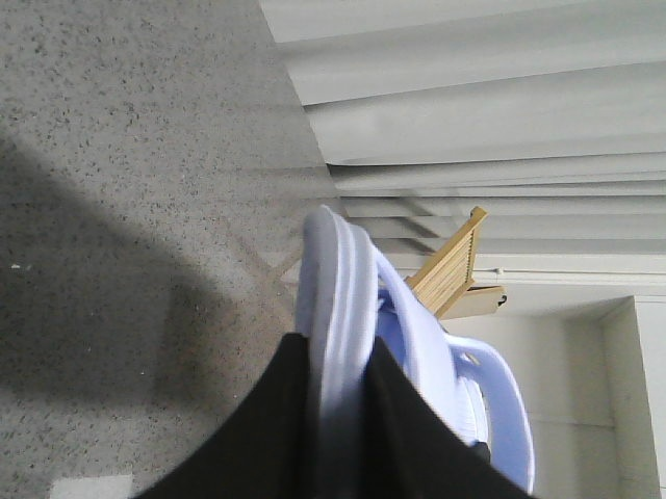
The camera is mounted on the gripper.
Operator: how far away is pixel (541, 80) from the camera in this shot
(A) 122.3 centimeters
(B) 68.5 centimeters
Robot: (B)
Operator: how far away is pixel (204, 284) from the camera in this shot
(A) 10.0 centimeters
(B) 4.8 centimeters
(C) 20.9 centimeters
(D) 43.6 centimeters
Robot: (D)
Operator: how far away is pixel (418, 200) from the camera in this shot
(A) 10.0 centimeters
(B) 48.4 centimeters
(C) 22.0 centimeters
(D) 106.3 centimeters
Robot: (D)
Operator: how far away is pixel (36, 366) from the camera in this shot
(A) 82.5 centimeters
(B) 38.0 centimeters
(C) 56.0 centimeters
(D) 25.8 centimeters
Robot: (D)
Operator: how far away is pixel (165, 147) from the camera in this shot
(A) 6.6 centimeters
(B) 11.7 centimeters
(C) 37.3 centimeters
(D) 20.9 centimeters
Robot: (C)
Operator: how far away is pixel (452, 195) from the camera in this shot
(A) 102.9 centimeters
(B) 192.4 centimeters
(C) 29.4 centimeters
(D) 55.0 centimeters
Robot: (A)
